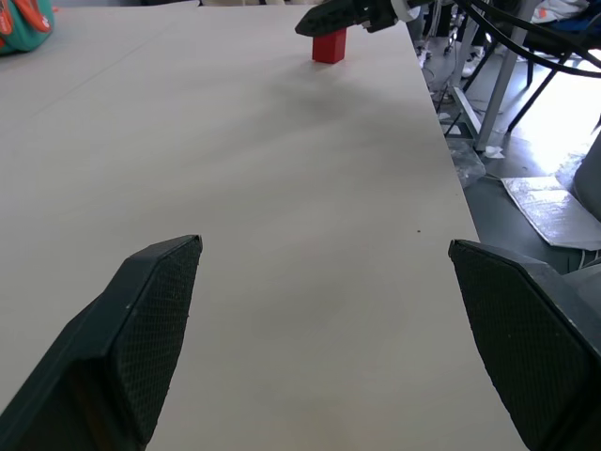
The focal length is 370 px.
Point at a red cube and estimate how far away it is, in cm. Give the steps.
Position in the image: (329, 47)
Edges: (313, 46), (345, 46)
Span in the image = 345 - 313 = 32 px
Physical span: about 3.9 cm
Depth = focal length * physical span / span in the image = 370 * 3.9 / 32 = 45.1 cm
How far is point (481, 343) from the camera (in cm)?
8.5
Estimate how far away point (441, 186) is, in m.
0.255
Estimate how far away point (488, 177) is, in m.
1.422
